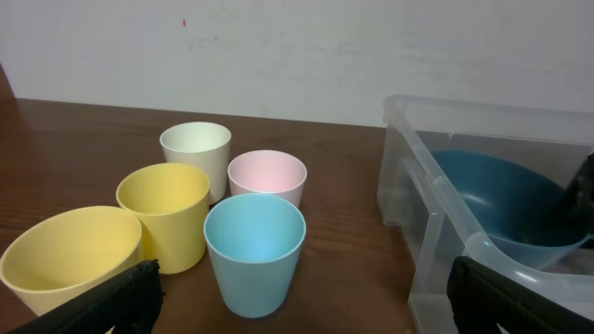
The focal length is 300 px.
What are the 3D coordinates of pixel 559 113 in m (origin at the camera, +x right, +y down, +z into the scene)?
(0.318, -0.066, 0.365)

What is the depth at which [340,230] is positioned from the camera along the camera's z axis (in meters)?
0.35

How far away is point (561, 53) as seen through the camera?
0.53m

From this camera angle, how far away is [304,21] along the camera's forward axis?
0.51m

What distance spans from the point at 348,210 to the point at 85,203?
31.7 centimetres

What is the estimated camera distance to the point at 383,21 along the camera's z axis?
505 mm

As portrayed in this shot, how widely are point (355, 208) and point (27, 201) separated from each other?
39.2 cm

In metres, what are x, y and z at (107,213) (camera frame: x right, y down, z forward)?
(-0.157, 0.038, 0.245)

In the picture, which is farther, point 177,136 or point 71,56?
point 71,56

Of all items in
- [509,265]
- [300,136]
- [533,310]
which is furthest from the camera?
[300,136]

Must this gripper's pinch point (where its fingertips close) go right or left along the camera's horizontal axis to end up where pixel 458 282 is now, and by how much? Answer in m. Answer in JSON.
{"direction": "right", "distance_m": 0.043}

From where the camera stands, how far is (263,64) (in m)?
0.55

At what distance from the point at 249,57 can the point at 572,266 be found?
54.1 centimetres

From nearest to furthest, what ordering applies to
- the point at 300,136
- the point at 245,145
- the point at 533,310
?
the point at 533,310
the point at 245,145
the point at 300,136

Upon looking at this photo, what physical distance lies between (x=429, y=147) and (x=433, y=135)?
0.053ft

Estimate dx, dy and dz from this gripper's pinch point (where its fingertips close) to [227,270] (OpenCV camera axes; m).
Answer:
(-0.051, 0.040, 0.121)

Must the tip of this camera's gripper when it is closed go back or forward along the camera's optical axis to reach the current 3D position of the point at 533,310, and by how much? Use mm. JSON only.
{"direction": "back", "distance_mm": 36}

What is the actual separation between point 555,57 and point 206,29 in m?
0.62

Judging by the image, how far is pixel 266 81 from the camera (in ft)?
1.85

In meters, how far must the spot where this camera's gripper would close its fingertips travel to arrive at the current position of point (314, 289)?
0.20

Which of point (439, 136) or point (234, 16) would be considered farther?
point (234, 16)

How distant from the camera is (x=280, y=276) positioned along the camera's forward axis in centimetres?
22.8

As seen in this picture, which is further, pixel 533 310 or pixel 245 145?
pixel 245 145

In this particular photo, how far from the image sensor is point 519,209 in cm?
35.2

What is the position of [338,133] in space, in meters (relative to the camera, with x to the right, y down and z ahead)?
(0.074, -0.066, 0.578)

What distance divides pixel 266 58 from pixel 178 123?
0.20 metres

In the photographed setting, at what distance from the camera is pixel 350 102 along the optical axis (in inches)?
22.88
